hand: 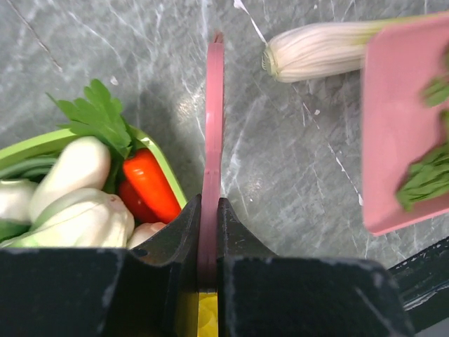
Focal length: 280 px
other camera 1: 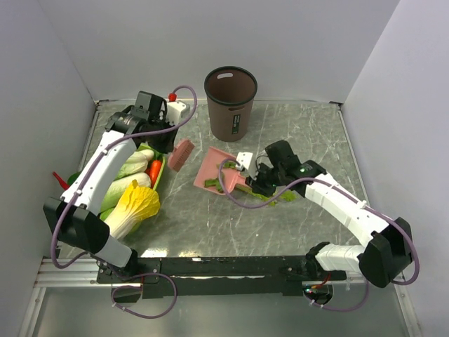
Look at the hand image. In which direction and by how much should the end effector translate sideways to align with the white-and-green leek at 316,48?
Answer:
Something like 10.3 centimetres to the right.
